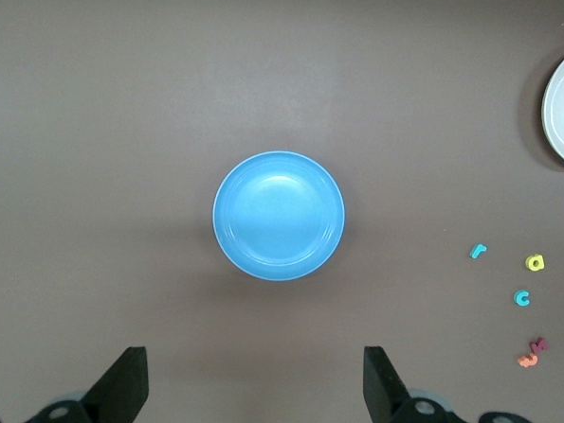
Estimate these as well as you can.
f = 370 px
Which sits closer to the camera, pixel (533, 328) or pixel (117, 109), in this frame?
Pixel (117, 109)
Work out how far pixel (423, 133) is from the camera's viewpoint.
566 mm
Quick check: how far is pixel (533, 328) from pixel (423, 133)?
391 mm
Need depth of pixel (106, 230) from the camera.
567 mm
